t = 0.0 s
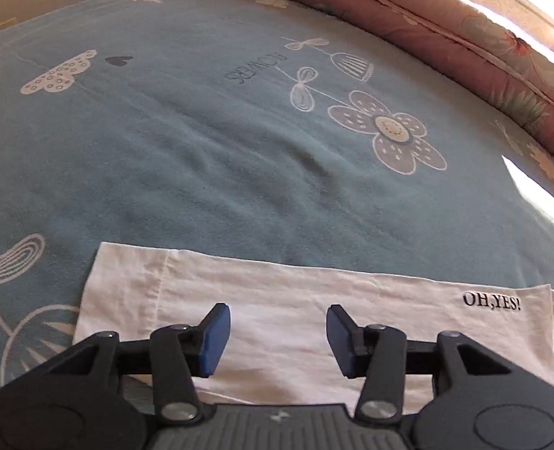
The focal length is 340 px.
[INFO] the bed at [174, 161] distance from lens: 12 inches.
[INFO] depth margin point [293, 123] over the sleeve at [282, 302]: 6 inches.
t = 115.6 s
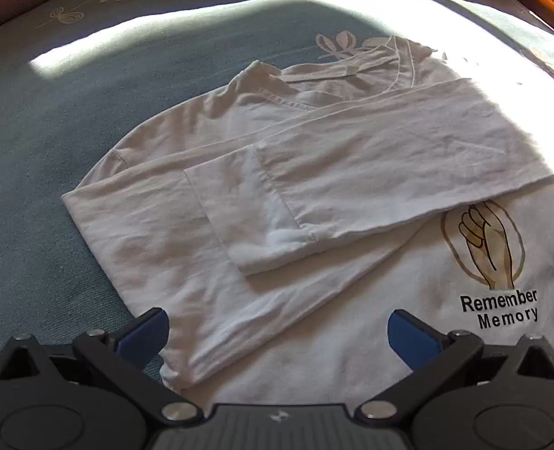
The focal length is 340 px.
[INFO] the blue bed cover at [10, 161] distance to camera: 9 inches.
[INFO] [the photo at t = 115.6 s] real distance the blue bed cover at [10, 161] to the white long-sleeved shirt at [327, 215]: 11 inches.
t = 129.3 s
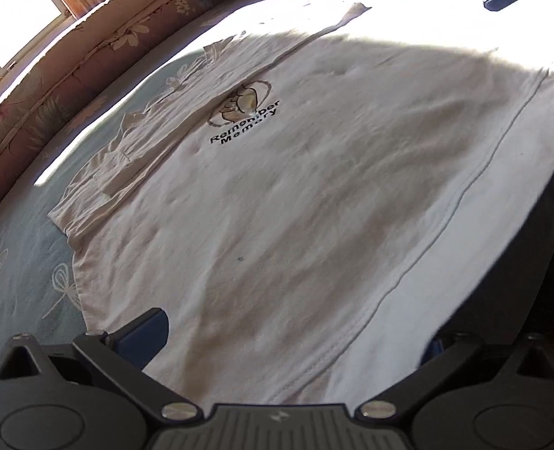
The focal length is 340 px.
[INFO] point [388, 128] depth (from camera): 9 inches.
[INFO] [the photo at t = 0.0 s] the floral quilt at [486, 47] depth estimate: 25 inches.
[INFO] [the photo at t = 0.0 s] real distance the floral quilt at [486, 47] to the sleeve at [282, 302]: 32 inches.
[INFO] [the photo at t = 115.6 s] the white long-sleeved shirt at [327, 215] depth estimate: 9 inches.
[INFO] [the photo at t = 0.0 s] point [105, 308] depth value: 8 inches.
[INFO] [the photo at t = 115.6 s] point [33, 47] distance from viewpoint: 13 inches.
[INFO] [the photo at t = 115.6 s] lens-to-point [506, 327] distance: 7 inches.
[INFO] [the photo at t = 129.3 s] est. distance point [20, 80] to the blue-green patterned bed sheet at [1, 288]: 27 inches.
